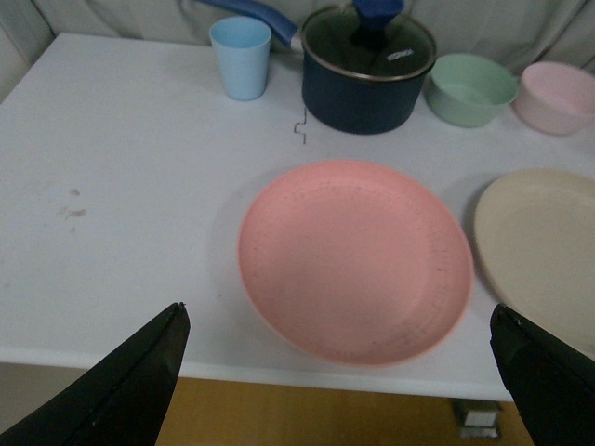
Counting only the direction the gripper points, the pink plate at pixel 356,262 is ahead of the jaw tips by 236 mm.
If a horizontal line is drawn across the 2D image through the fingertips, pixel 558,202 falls above it.
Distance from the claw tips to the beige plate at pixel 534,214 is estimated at 414 mm.
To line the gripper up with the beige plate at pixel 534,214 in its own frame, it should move 262 mm right and 126 mm down.
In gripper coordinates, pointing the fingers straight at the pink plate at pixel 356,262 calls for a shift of 52 mm right and 152 mm down.
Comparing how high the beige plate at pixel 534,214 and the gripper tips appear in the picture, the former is higher.
